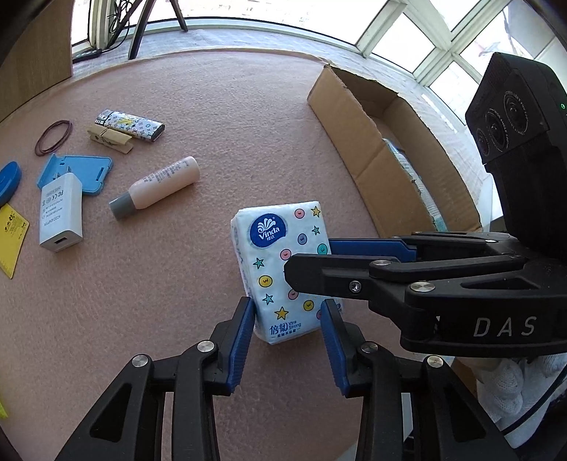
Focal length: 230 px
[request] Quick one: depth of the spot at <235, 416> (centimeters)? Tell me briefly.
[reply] Somewhere near 10.3 cm.
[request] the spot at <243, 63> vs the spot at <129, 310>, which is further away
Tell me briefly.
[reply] Looks like the spot at <243, 63>.
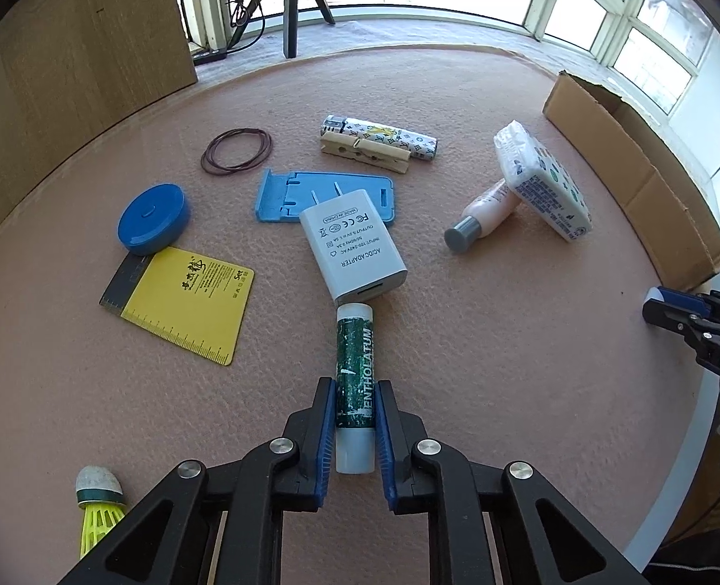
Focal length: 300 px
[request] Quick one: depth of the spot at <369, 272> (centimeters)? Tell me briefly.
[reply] Somewhere near 12.7 cm.
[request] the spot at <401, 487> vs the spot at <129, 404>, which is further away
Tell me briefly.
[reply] Looks like the spot at <129, 404>.
